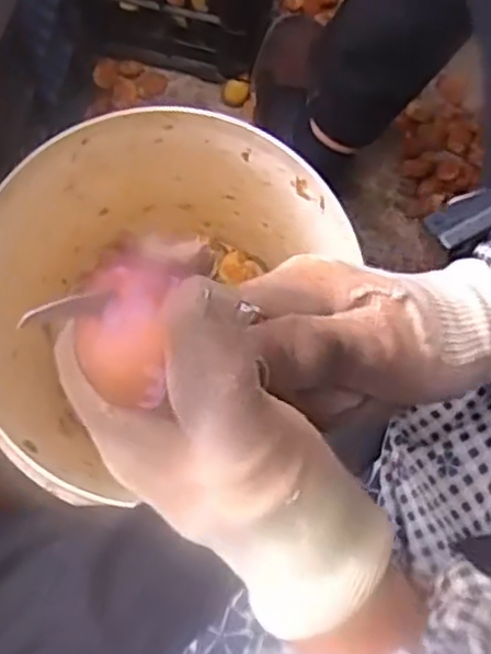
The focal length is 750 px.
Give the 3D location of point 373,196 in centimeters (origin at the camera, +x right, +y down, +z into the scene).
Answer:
(13.0, -13.7, 76.1)

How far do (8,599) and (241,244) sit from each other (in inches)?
15.49

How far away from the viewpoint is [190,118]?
49.4 centimetres

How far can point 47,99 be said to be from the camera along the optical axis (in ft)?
2.14

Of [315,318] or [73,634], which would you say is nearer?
[315,318]

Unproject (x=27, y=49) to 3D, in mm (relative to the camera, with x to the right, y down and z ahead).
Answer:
(-175, -223, 566)

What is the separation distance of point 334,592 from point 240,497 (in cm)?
4.5

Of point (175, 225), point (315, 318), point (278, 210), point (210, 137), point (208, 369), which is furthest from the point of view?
point (175, 225)

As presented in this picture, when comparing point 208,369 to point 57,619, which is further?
point 57,619

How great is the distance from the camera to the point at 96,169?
1.775 feet

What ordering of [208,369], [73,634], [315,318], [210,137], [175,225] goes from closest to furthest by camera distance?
[208,369]
[315,318]
[73,634]
[210,137]
[175,225]

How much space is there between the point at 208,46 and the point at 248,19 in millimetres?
63

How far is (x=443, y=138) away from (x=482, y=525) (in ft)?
1.82

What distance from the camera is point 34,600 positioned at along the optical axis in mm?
408

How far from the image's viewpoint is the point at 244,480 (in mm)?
237

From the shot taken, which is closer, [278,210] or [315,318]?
[315,318]

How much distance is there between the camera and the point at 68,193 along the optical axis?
0.55 meters

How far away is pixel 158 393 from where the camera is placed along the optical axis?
23.2cm

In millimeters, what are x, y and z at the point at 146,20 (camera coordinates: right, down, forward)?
(-103, -318, 731)

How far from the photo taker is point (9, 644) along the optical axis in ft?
1.32

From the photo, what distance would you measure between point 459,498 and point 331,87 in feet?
1.23

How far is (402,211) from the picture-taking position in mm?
761

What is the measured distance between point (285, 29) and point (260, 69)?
54mm
